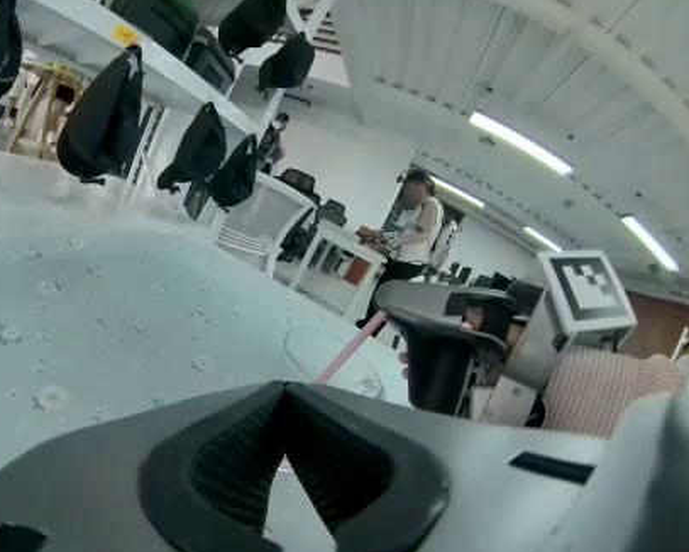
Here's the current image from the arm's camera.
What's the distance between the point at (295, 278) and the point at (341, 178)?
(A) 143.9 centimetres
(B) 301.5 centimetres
(B)
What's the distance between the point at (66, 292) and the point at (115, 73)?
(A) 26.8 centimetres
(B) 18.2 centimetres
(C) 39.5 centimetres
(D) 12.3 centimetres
(C)
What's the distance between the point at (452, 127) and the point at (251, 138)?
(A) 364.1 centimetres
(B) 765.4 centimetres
(A)
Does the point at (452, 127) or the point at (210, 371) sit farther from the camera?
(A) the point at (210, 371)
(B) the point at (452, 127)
(B)
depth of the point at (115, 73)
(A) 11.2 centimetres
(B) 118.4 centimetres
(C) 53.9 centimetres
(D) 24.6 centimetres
(D)
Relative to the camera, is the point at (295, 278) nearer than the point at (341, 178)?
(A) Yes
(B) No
(A)
